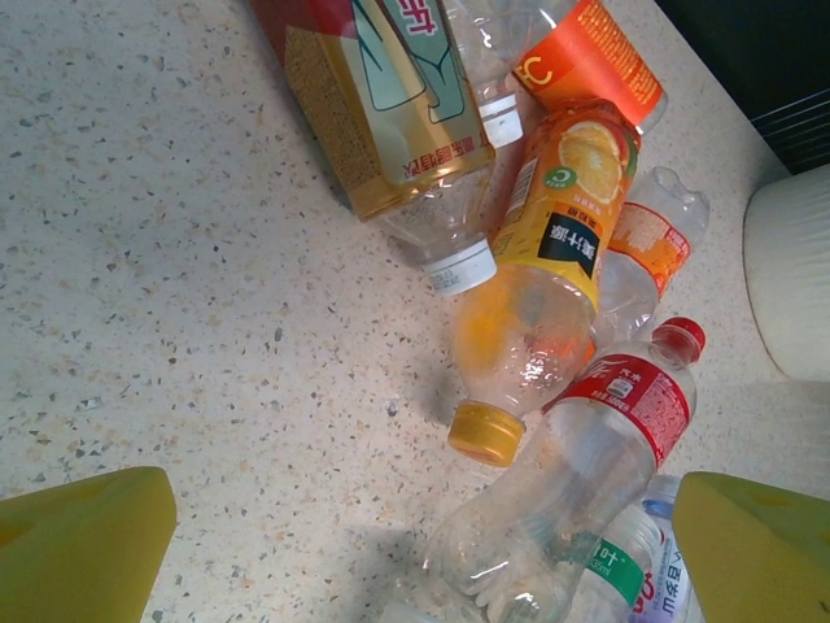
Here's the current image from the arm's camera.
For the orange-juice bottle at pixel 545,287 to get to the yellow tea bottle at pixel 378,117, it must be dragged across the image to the left.
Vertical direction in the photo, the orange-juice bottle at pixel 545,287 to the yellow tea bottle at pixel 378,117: up.
